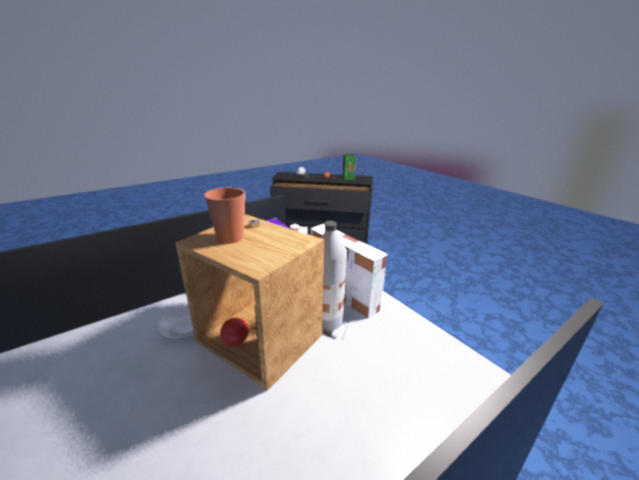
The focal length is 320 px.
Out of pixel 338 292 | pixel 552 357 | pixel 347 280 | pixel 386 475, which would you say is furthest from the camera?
pixel 347 280

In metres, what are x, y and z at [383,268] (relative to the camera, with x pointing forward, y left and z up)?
(0.915, -0.183, -0.081)

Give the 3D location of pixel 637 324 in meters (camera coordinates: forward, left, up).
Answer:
(2.094, -2.063, -0.547)

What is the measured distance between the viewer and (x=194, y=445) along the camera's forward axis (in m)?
0.619

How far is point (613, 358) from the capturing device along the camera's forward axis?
183.0 cm

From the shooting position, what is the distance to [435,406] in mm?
702

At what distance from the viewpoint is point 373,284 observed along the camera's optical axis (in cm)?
90.9

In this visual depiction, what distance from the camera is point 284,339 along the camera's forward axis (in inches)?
28.72

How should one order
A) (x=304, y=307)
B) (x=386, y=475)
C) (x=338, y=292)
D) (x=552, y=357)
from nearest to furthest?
(x=552, y=357) → (x=386, y=475) → (x=304, y=307) → (x=338, y=292)

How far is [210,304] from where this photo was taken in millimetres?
849

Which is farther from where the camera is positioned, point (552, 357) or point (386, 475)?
point (386, 475)

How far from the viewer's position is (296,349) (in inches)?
31.03

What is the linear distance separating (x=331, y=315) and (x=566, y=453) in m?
1.303

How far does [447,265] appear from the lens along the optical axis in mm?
2736

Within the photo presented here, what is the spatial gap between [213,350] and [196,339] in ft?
0.225

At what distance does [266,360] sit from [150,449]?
26.1 centimetres

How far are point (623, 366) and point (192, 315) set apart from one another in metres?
2.274

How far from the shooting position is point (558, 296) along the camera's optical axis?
92.86 inches

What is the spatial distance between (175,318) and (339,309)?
0.479m

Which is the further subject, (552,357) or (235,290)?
(235,290)

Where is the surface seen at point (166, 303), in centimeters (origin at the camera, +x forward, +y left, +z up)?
(100.9, 47.9, -19.8)

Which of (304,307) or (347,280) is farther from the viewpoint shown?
(347,280)

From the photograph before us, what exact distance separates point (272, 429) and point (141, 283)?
0.874 m
